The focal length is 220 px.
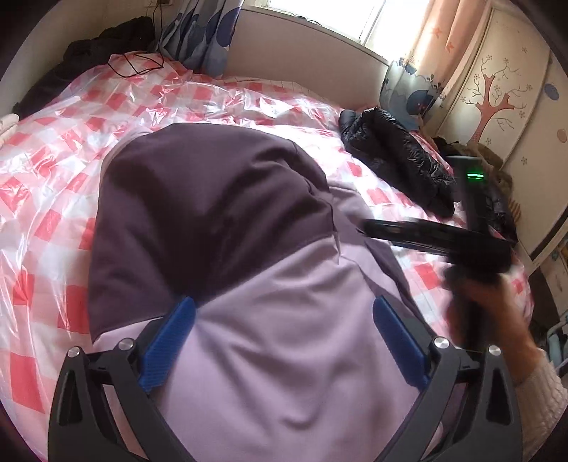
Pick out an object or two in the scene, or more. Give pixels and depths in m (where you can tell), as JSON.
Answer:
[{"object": "cable", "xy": [136, 73]}, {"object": "black puffer jacket", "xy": [398, 156], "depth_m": 0.573}, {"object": "shiny red-and-white checked plastic sheet", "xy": [213, 96], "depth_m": 0.583}, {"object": "wardrobe", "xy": [497, 100]}]

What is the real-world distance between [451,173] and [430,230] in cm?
96.6

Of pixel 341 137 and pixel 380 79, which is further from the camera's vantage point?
pixel 380 79

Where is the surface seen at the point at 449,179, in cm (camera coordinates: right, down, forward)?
(57.4, -20.8, 58.4)

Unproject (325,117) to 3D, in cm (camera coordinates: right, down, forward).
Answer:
(16.2, -47.4, 75.5)

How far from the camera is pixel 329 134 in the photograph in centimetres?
70.8

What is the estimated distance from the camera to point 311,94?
2.958ft

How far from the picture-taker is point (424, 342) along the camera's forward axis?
0.068m

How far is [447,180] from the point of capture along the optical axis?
0.574 meters

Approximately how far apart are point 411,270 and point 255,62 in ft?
3.490

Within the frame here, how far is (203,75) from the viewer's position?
659 millimetres

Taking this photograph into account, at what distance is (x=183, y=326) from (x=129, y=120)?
602mm

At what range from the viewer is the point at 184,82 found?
535 millimetres

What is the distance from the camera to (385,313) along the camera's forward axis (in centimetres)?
9.8

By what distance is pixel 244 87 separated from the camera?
2.423 ft

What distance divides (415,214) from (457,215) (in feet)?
1.060

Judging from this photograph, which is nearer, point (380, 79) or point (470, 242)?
point (470, 242)

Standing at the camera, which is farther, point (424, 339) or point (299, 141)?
point (299, 141)
